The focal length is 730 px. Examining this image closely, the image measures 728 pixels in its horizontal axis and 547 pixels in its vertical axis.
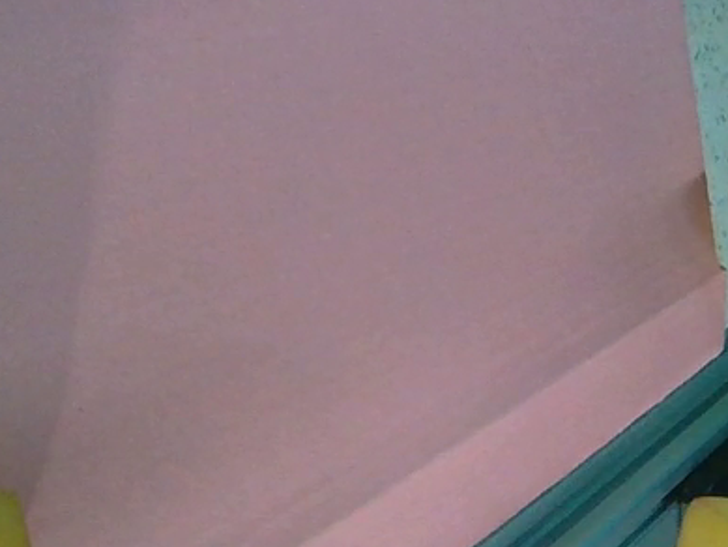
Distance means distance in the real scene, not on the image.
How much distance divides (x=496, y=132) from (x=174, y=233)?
72 millimetres

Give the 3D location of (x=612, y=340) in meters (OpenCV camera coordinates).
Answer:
(0.056, 0.015, 0.167)

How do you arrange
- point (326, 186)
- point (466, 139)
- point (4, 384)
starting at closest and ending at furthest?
point (4, 384), point (326, 186), point (466, 139)

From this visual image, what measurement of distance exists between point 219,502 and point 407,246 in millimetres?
55

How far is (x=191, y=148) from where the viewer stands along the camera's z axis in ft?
0.351

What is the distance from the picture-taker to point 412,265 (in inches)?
5.35

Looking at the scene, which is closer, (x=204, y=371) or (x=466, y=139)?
(x=204, y=371)

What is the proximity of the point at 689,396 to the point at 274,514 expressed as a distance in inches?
9.67

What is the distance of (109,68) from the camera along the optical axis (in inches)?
3.90

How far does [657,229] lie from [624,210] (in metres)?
0.014

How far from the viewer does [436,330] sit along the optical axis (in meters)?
0.140

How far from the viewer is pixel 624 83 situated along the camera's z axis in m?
0.160

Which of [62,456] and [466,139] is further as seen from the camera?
[466,139]

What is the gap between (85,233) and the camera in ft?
0.329

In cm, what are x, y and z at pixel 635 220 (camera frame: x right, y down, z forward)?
(6.1, -1.2, 16.6)

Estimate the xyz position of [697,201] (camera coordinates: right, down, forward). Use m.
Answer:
(0.081, -0.017, 0.178)

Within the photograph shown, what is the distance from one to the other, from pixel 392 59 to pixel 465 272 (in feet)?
0.140

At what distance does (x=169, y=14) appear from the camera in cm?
10.3

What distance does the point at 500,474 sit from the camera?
0.152m

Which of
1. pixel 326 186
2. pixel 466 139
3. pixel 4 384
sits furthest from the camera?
pixel 466 139

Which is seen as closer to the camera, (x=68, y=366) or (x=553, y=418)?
(x=68, y=366)

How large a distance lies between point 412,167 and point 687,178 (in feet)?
0.260

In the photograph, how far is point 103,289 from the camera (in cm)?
10.3
